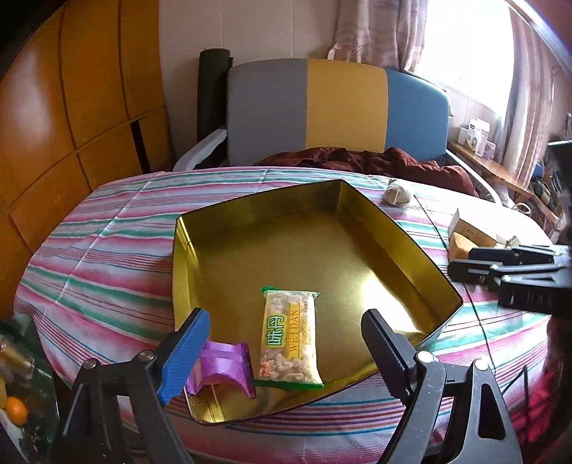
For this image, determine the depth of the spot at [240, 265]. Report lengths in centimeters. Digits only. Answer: 29.1
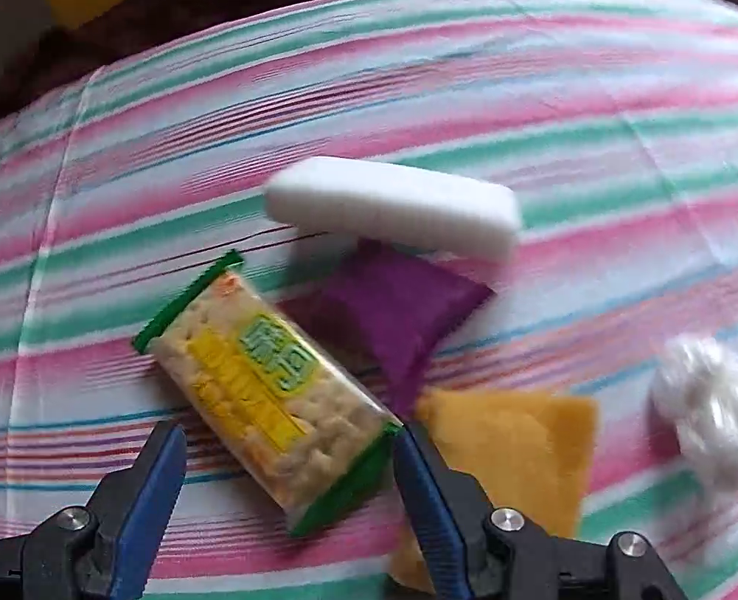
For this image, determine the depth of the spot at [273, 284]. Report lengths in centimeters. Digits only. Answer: 19.8
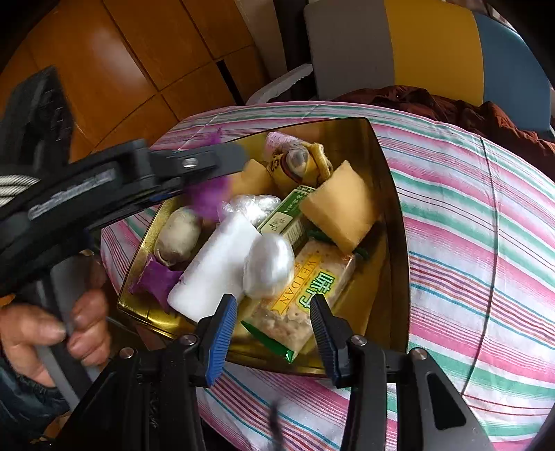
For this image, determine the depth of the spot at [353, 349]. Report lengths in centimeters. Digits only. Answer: 7.2
